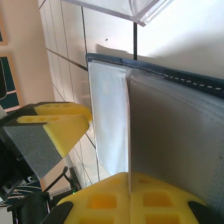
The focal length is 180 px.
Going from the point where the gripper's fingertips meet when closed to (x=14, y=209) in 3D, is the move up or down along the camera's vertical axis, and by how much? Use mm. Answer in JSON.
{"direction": "down", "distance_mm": 173}

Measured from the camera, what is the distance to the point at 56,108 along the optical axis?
0.206 m

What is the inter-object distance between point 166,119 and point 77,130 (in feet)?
0.373

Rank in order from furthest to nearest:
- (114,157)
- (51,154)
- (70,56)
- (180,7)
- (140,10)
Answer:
1. (70,56)
2. (51,154)
3. (114,157)
4. (140,10)
5. (180,7)

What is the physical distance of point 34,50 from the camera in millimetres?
583

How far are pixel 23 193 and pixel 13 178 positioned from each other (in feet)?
2.138

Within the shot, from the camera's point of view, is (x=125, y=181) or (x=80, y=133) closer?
(x=125, y=181)

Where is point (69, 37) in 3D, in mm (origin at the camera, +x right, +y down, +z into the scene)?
(-55, -98, 248)

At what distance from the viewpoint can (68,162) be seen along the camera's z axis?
2.035 ft

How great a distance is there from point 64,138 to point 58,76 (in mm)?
285

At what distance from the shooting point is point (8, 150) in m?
0.177

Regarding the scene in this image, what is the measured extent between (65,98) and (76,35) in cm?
20.5

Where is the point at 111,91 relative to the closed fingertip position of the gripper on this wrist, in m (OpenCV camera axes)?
(-0.009, -0.049, 0.032)

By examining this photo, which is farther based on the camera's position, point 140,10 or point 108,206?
point 140,10

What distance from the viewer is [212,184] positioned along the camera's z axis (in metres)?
0.059

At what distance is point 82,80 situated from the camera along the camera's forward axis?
231 mm

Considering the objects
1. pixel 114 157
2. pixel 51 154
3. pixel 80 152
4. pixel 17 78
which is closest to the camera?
pixel 114 157

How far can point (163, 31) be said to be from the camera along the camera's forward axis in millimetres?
80

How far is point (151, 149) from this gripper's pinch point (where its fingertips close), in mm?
20

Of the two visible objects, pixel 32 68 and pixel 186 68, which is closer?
pixel 186 68

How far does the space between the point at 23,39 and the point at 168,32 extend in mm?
594

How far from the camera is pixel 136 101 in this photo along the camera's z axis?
0.098 metres

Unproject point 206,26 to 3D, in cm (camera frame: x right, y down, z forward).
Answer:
(3.2, -2.9, 6.0)

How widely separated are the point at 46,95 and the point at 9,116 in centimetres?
46.1

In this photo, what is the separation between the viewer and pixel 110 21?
12.7 cm

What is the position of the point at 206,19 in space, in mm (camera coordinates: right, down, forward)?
(32, -31, 59)

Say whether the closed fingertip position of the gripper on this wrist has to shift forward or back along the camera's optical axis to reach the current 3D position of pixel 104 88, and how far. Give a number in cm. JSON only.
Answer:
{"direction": "forward", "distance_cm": 4.1}
